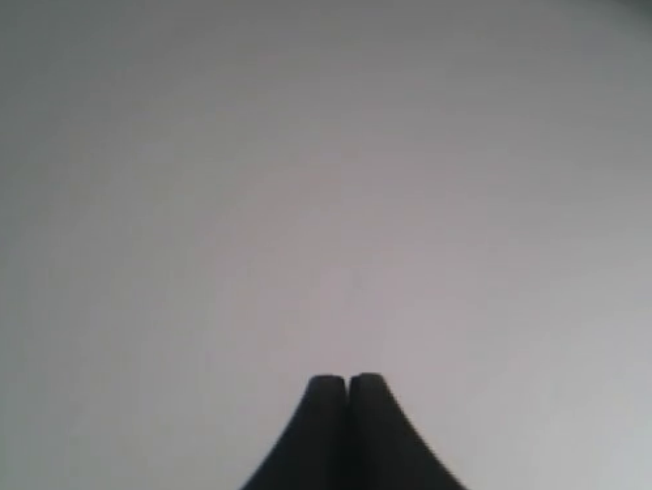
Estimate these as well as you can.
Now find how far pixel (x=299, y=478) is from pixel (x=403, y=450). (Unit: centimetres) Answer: Roughly 1.6 centimetres in a straight line.
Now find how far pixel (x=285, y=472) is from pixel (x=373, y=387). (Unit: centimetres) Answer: Roughly 3.1 centimetres in a straight line.
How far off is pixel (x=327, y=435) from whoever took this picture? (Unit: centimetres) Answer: Estimated at 9.3 centimetres.
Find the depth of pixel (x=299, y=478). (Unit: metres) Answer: Depth: 0.082 metres.
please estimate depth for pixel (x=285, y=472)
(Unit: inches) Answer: Roughly 3.3 inches.
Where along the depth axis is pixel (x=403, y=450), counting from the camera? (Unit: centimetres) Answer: I'd say 8.9 centimetres.
